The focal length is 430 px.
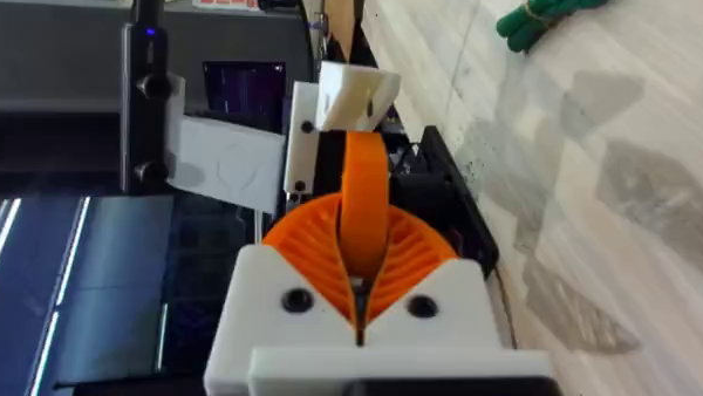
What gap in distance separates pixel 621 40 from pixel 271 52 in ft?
10.01

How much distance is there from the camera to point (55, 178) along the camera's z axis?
3652 millimetres

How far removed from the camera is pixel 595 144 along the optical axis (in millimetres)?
273

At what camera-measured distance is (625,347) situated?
10.11 inches

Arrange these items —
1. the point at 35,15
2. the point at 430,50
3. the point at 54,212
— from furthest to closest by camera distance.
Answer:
the point at 54,212 → the point at 35,15 → the point at 430,50

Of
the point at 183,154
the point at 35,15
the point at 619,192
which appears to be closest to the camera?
the point at 619,192

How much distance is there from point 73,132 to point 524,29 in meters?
3.93

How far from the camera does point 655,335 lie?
9.31 inches

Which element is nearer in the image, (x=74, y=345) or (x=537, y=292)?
(x=537, y=292)

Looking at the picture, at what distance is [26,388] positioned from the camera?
3.02 m

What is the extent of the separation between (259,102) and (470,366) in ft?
6.61

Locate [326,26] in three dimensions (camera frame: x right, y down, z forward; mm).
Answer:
(-109, -739, 1826)

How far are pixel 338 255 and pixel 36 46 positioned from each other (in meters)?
3.41

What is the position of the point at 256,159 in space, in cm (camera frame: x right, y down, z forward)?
(-6.8, -2.7, 30.6)

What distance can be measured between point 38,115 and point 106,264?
1.36 meters

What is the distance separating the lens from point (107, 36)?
9.012ft

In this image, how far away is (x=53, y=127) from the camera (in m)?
3.40

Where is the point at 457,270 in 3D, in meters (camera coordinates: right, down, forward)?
(0.039, 0.027, 0.160)

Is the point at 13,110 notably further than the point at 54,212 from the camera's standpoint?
No

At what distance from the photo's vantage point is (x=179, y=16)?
277.5cm

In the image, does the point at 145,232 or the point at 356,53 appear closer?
the point at 356,53

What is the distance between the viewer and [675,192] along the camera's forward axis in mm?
222

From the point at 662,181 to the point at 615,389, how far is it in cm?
13.1
